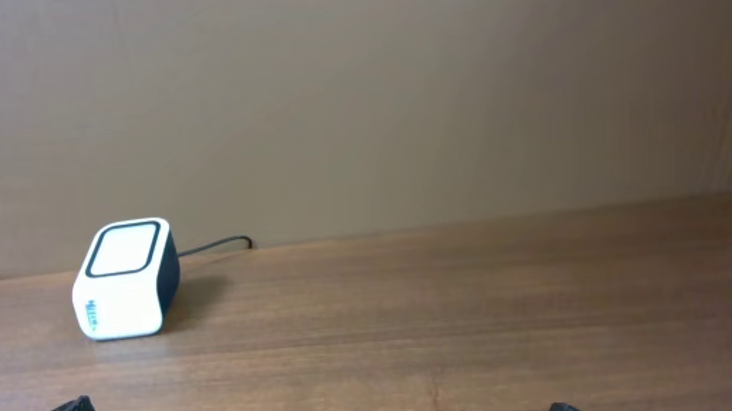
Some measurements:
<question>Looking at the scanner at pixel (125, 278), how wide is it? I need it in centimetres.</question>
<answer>10.5 centimetres</answer>
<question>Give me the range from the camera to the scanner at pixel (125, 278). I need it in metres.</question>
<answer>0.464 metres</answer>
